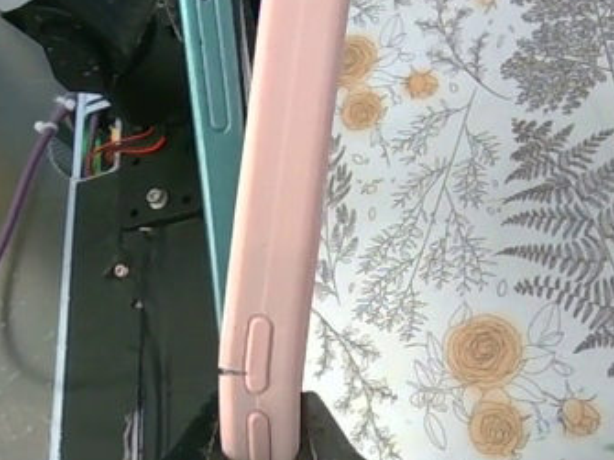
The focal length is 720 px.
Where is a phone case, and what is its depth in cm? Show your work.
Location: (290, 147)
Endpoints: (230, 270), (314, 277)
Span in the image = √((314 - 230)² + (277 - 270)²) = 84 px
Real span ≈ 1.2 cm
Depth = focal length × real span / span in the image = 720 × 1.2 / 84 = 10.3 cm
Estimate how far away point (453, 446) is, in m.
0.368
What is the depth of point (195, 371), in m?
0.441
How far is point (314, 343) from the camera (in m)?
0.416
